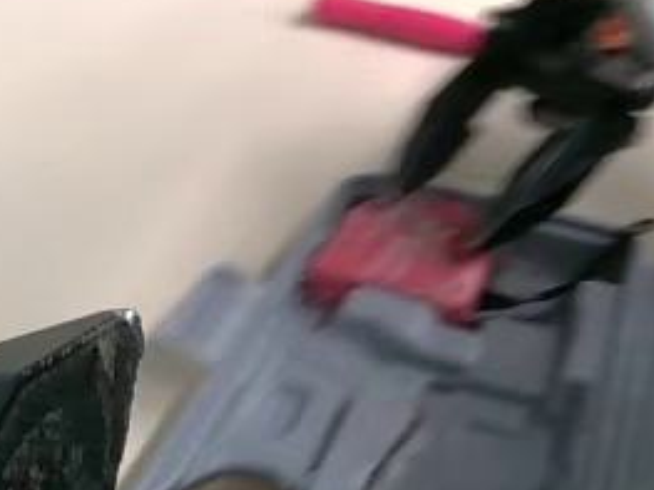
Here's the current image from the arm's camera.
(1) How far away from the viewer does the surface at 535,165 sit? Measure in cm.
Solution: Roughly 34.3 centimeters
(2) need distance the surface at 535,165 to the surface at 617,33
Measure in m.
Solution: Roughly 0.053 meters
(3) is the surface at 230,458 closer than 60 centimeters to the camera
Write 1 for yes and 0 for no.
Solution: 1
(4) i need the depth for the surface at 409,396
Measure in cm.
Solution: Roughly 30.1 centimeters
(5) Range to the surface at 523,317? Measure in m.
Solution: Roughly 0.330 meters
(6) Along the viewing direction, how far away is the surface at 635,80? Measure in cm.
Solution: Roughly 33.7 centimeters
